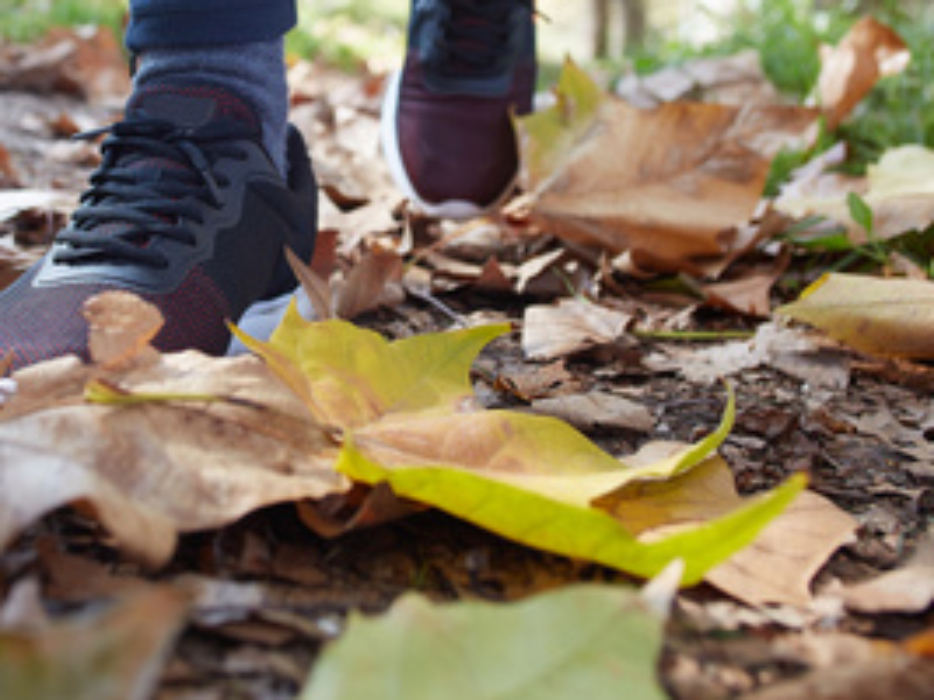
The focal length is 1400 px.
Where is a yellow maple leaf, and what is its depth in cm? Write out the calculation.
Position in the image: (498, 453)
Edges: (246, 341), (736, 551)
Size in the image = sqrt((736 - 246)^2 + (551 - 341)^2) = 533 px
Real size ≈ 20.4 cm
Distance from the camera = focal length * real size / size in the image = 1400 * 20.4 / 533 = 53.6 cm
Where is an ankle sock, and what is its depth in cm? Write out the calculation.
Position in the image: (229, 75)
Edges: (145, 50), (288, 106)
Size in the image = sqrt((288 - 145)^2 + (106 - 50)^2) = 154 px
Real size ≈ 8.3 cm
Distance from the camera = focal length * real size / size in the image = 1400 * 8.3 / 154 = 75.5 cm
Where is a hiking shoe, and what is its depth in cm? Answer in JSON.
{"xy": [166, 236], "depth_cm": 68.2}
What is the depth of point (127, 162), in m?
0.721
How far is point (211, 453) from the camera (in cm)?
51.2
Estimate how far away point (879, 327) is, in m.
0.709
